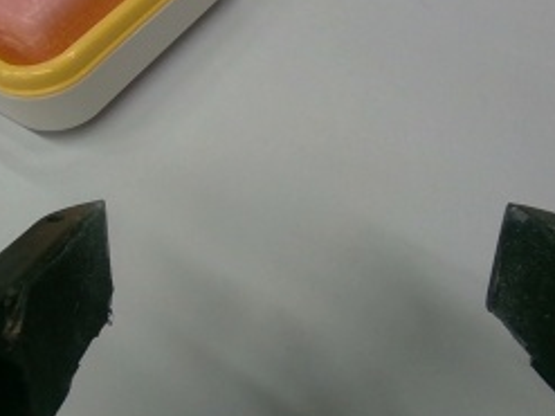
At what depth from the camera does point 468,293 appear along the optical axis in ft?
0.527

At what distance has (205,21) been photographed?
23.1cm

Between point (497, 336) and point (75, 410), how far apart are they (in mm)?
130

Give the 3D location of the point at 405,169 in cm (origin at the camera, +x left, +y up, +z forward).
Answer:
(-4.8, 1.4, 18.6)

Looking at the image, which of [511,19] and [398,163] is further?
[511,19]

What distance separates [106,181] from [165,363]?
75 mm

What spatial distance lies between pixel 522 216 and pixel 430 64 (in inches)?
5.66

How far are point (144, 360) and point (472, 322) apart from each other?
10.3 centimetres

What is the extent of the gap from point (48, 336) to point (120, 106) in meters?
0.150

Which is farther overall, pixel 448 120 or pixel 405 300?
pixel 448 120

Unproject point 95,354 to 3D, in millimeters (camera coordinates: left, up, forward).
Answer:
(57, -46, 149)

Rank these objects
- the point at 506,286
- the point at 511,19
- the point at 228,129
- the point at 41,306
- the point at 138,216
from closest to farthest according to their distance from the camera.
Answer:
the point at 41,306
the point at 506,286
the point at 138,216
the point at 228,129
the point at 511,19

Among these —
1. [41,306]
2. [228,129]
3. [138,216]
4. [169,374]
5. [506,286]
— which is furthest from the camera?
[228,129]

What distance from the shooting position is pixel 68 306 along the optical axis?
77mm

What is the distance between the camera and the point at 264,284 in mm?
162

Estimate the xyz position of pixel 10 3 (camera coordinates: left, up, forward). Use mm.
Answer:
(100, 77, 176)

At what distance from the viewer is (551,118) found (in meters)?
0.200

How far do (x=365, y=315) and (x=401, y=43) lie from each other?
0.426ft

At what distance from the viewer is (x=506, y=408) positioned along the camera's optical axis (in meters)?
0.142

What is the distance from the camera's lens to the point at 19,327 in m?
0.063

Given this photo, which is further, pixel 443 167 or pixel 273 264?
pixel 443 167

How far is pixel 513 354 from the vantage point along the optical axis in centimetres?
15.0

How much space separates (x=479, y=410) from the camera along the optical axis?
5.58 inches
